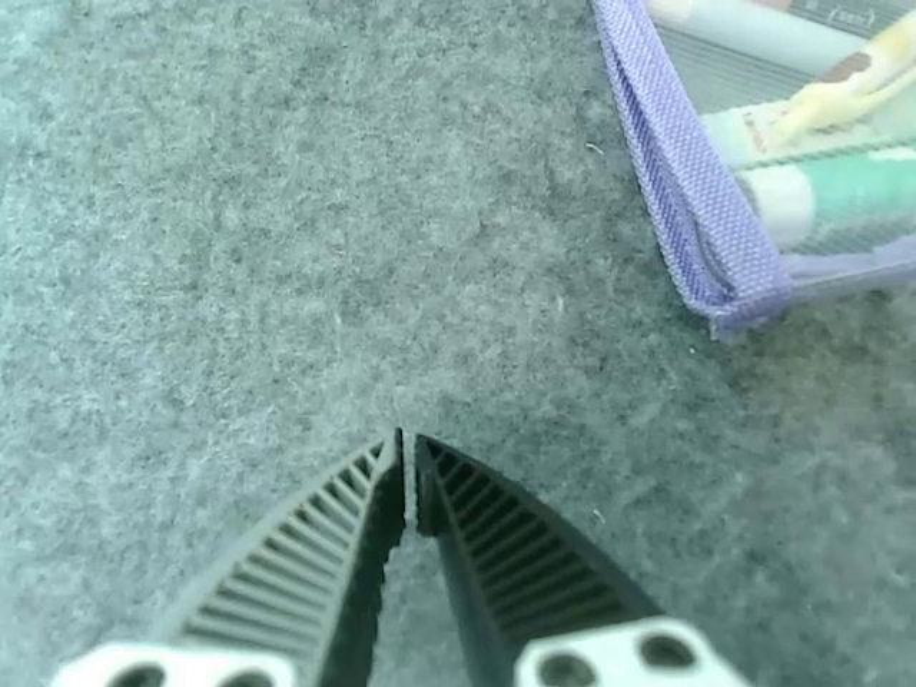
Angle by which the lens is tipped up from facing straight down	15 degrees
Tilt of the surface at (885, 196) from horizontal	15 degrees
